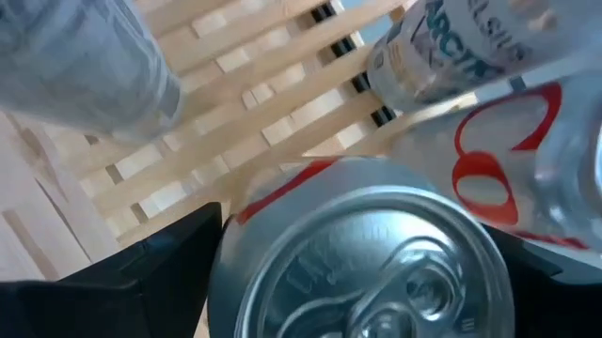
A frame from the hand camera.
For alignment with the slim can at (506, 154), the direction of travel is right.
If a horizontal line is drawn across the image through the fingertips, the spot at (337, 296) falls below it.
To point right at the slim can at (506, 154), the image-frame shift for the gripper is up.
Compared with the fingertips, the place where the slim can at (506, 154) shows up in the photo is higher.
